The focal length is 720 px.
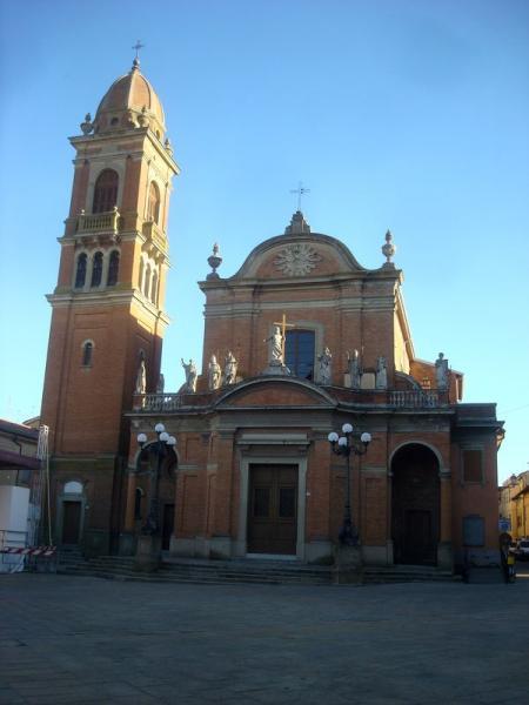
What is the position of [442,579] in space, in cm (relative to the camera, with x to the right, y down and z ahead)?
(634, 809, 2573)

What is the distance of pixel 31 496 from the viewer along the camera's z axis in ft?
106

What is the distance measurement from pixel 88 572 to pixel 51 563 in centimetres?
200

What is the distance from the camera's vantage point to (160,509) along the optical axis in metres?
33.2

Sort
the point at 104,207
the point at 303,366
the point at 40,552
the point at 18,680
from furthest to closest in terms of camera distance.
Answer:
the point at 104,207 > the point at 303,366 > the point at 40,552 > the point at 18,680

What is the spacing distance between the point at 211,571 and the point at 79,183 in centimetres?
2389

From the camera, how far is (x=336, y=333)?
32.2 meters

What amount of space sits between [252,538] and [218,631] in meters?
17.0

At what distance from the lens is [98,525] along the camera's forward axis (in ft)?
109

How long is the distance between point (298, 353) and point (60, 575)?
13676 mm

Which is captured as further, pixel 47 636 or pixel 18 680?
pixel 47 636

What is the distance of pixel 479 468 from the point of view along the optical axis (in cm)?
3170

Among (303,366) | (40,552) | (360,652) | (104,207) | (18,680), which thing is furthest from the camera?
(104,207)

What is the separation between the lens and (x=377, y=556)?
27.8 m

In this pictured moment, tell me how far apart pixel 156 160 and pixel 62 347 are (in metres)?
12.2

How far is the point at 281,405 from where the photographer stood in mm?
28203

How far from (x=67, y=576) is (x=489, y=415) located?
62.1ft

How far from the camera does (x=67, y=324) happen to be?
36969mm

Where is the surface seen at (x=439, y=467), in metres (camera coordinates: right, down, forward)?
(7.01, 4.60, 29.03)

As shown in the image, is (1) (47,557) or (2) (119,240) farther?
(2) (119,240)

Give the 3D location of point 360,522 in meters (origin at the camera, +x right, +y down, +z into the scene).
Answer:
(3.75, 6.65, 28.31)

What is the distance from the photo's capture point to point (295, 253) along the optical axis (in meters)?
33.3

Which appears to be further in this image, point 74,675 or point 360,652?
point 360,652
